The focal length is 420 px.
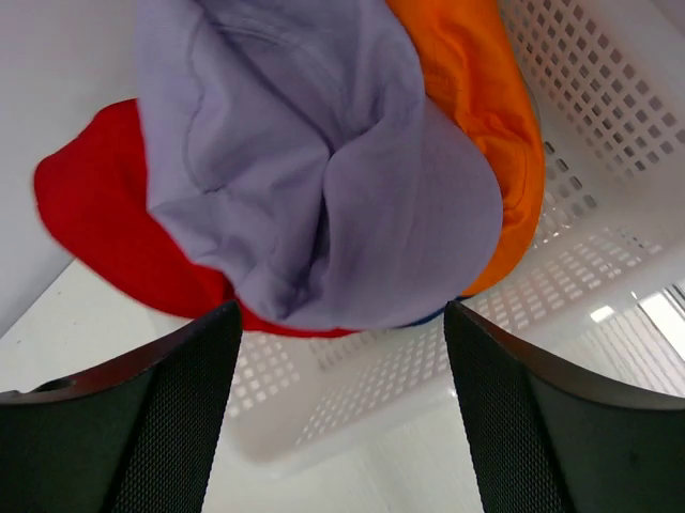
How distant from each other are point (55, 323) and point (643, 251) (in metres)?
0.621

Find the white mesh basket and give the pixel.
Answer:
[599,96]

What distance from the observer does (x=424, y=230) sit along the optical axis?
218 mm

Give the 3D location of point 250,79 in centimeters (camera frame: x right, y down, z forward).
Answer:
(-4.1, -7.7, 17.8)

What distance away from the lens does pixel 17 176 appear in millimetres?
373

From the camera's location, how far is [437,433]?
1.105 feet

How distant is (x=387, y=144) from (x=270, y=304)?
10.0 centimetres

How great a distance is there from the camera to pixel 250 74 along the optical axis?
17.8 cm

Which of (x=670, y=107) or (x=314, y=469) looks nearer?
(x=670, y=107)

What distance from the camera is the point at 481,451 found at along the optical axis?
0.111 metres

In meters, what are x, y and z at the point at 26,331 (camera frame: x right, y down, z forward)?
(-0.431, 0.097, 0.555)

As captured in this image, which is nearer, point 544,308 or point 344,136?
point 344,136

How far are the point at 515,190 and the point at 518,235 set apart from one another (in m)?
0.030

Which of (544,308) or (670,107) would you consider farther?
(544,308)

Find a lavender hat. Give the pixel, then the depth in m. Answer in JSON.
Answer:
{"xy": [310, 182], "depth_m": 0.210}

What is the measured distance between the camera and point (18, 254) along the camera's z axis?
0.464m

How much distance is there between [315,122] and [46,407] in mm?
168

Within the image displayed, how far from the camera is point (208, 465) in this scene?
0.117m

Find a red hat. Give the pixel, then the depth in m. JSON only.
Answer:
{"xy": [96, 224], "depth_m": 0.285}

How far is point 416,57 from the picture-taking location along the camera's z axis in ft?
0.602

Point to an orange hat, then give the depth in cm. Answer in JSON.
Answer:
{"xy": [482, 128], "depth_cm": 24.2}
